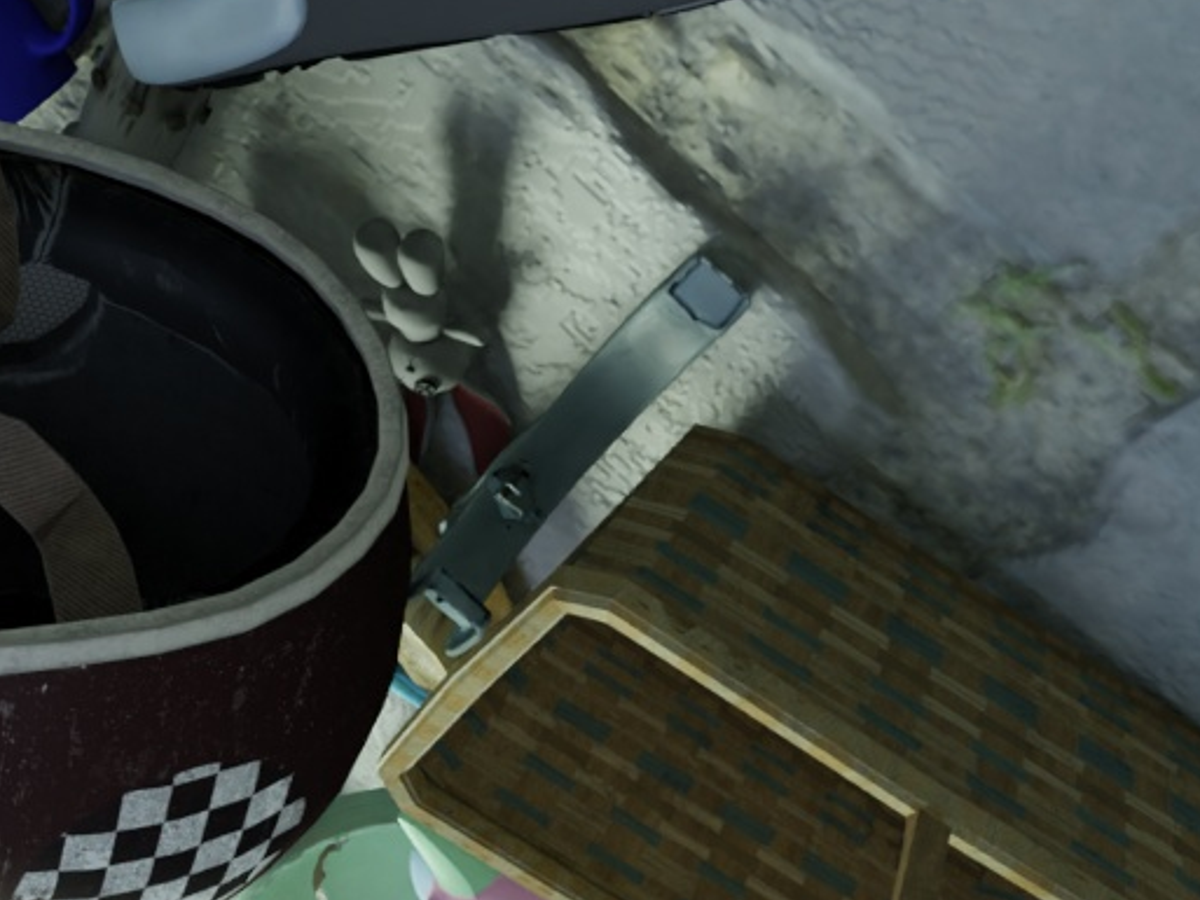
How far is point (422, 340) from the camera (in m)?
0.71
